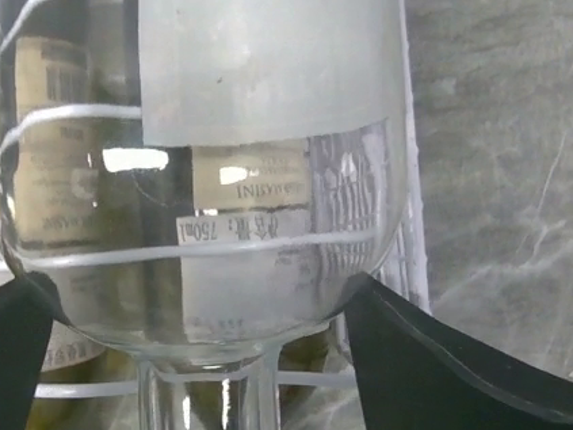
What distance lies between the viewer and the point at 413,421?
102 mm

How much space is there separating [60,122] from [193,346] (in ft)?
0.17

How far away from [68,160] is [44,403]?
5.31 inches

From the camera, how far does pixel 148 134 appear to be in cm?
11.3

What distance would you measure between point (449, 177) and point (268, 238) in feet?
0.65

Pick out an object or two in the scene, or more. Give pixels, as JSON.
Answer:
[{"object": "clear wine bottle", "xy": [202, 120]}]

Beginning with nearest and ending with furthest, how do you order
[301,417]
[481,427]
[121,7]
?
1. [481,427]
2. [121,7]
3. [301,417]

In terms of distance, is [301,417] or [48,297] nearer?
[48,297]

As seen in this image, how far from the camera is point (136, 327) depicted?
11.7 centimetres

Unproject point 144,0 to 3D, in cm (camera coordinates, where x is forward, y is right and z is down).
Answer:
(11.3, -2.8, -4.2)

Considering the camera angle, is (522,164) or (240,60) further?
(522,164)

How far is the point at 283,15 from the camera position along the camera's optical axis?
0.12m

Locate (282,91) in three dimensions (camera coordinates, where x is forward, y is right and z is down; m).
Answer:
(0.119, -0.001, -0.025)

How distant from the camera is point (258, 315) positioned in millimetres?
119

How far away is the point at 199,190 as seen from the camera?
0.11 metres

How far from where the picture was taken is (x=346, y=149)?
0.413 feet

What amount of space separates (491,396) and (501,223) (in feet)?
0.77

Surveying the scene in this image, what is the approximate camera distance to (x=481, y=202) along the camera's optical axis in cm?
29.7
